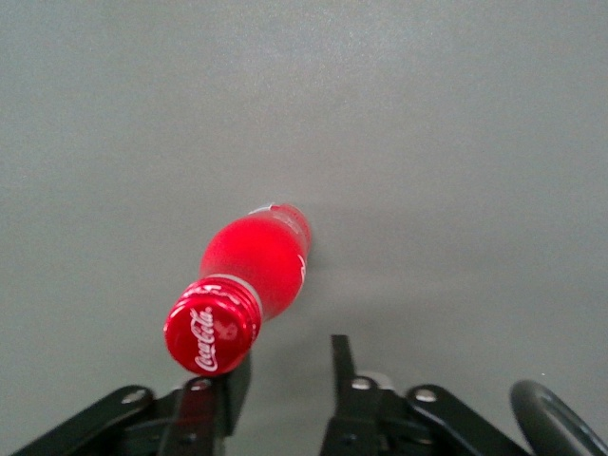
Please report the distance between the lens and the coke bottle located at (250, 285). (in cm) No need to be exact. Relative to the camera, the coke bottle located at (250, 285) sits at a depth of 13 cm.
How far back from the lens is the surface at (243, 392) (cm)? No need to be exact. The camera is separated from the surface at (243, 392) by 16 cm.
Estimate the distance that separates the coke bottle located at (250, 285) and the surface at (389, 163). (in cm) No need to be exact. The real-world distance between the coke bottle located at (250, 285) and the surface at (389, 163) is approximately 19 cm.
Tell me how far into the scene the surface at (449, 258) sits, measured from the camera. (in cm) No need to be exact. Looking through the camera, the surface at (449, 258) is about 29 cm away.
